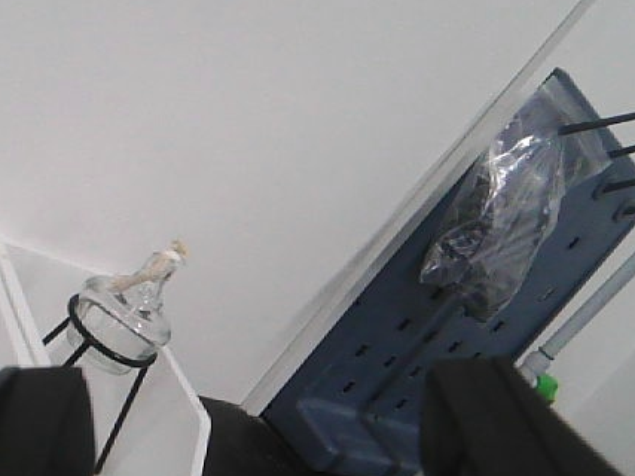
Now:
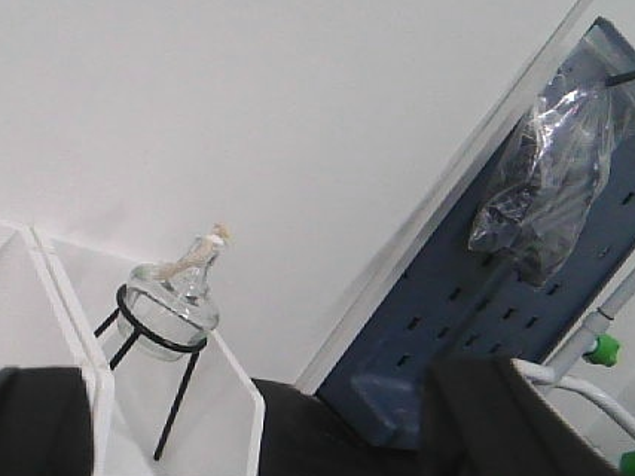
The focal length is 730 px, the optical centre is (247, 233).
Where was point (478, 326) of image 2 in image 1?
[423, 358]
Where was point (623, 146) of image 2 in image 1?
[573, 193]
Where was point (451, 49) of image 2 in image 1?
[415, 86]
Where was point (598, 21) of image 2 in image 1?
[555, 72]
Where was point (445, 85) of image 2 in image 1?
[407, 120]
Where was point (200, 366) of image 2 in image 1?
[147, 381]
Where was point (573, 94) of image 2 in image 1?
[528, 139]
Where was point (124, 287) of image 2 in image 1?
[76, 297]
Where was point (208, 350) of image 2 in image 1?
[158, 365]
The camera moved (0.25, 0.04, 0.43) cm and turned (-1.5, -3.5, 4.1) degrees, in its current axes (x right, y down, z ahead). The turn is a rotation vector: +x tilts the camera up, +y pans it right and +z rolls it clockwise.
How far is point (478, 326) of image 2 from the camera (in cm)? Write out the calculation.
Match in image 1: (423, 358)
Lens distortion: small
With the camera's turn undone = (423, 358) rotated by (1.5, 3.5, -4.1) degrees = (478, 326)
Disparity in x = 478 − 478 = 0 px, too small to triangulate
Estimated depth ≈ 100.4 cm
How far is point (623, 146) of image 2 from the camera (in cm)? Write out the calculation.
Match in image 1: (573, 193)
Lens distortion: small
With the camera's turn undone = (573, 193) rotated by (1.5, 3.5, -4.1) degrees = (624, 147)
Disparity in x = 624 − 623 = 1 px, too small to triangulate
Estimated depth ≈ 92.4 cm
